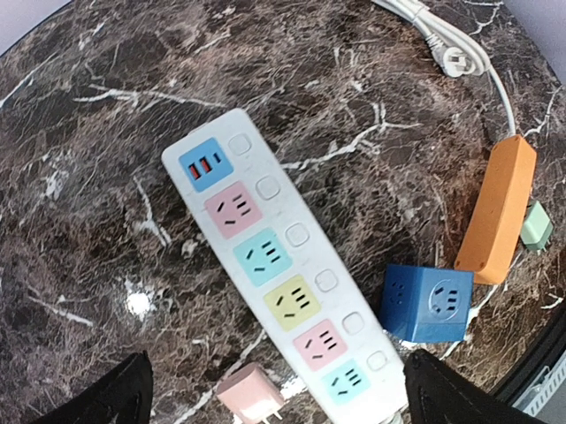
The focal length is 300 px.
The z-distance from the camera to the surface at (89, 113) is 10.2 in.
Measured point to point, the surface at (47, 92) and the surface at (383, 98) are 14.6 in apart.
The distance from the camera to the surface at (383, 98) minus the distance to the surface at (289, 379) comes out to 1.5 in.
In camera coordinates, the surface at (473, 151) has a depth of 11.2 in.
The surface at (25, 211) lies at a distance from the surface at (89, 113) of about 4.9 in.
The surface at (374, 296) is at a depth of 10.1 in.
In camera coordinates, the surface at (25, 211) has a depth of 9.5 in.
